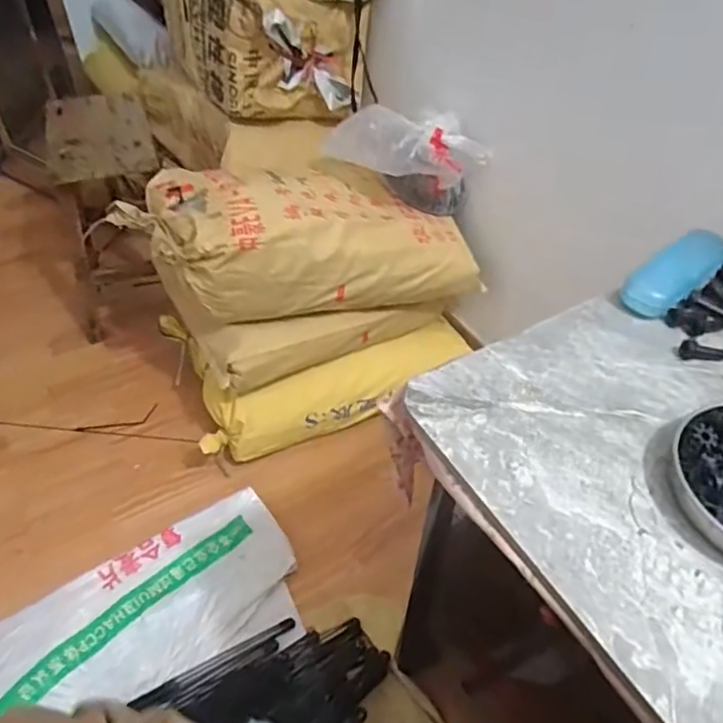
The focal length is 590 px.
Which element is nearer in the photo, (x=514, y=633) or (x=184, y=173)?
(x=514, y=633)

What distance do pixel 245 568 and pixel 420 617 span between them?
371 mm

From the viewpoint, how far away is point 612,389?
51.2 centimetres

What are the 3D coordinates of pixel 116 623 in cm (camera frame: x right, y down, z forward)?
(-45.8, 48.9, 110.8)

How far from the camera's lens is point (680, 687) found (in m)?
0.348

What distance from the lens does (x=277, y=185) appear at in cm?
118.4

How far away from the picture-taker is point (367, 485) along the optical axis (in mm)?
1251

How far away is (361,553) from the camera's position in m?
1.187

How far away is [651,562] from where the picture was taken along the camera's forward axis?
40.3 centimetres

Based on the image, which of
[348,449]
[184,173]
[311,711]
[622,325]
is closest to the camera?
[622,325]

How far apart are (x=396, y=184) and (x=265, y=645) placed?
96.7cm

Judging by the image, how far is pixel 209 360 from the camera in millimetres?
1324

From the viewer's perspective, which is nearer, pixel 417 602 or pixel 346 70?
pixel 417 602

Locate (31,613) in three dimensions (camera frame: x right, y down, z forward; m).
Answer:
(-0.623, 0.475, 1.119)

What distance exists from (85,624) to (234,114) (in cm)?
117.6

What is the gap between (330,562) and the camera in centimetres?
118.8

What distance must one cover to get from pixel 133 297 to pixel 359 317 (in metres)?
0.888

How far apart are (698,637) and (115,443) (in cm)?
136.5

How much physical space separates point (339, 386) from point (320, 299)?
0.250 m

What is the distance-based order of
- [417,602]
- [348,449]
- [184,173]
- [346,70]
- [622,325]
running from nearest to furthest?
[622,325]
[417,602]
[184,173]
[348,449]
[346,70]

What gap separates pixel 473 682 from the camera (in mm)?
993

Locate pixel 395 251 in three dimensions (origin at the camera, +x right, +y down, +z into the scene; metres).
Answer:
(0.070, -0.225, 1.216)

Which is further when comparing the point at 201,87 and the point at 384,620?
the point at 201,87
